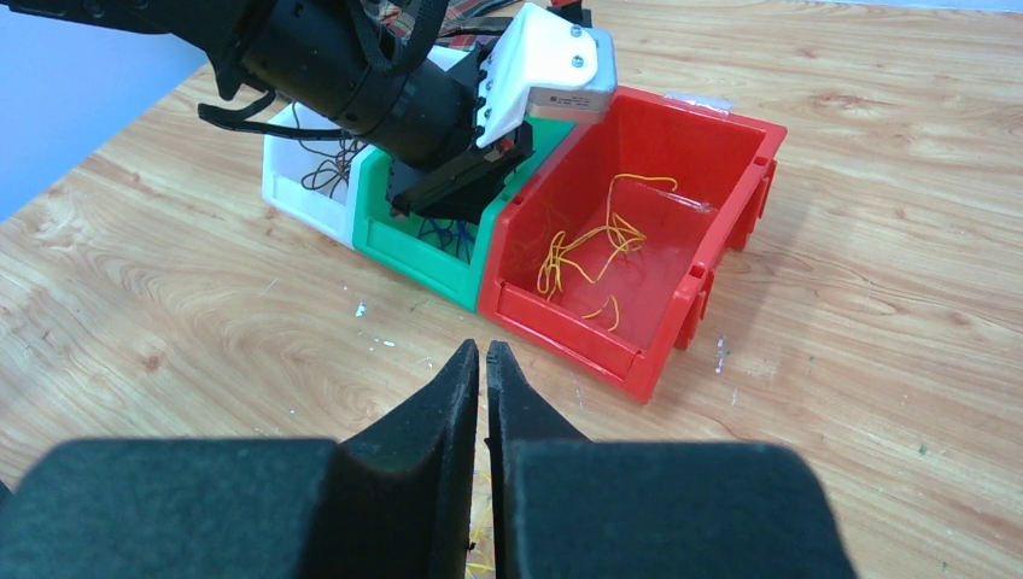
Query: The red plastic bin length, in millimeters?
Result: I'd put the red plastic bin at 182 millimetres.
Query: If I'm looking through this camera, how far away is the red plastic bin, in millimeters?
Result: Close to 356 millimetres.
